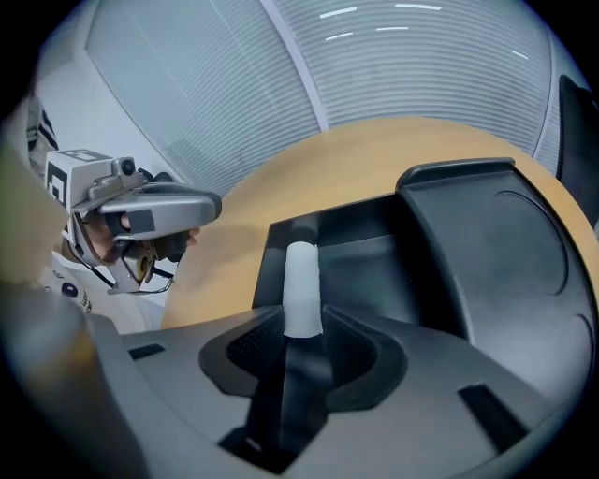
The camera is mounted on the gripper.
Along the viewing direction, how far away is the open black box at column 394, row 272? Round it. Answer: The camera is 4 inches from the open black box at column 394, row 272.
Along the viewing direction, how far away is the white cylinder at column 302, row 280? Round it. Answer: The camera is 4 inches from the white cylinder at column 302, row 280.
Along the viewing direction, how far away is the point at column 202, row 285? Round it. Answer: The camera is 8 inches from the point at column 202, row 285.
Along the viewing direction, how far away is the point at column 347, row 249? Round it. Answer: The camera is 6 inches from the point at column 347, row 249.
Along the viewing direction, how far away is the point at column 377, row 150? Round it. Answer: The camera is 10 inches from the point at column 377, row 150.
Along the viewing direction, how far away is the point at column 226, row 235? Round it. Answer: The camera is 11 inches from the point at column 226, row 235.
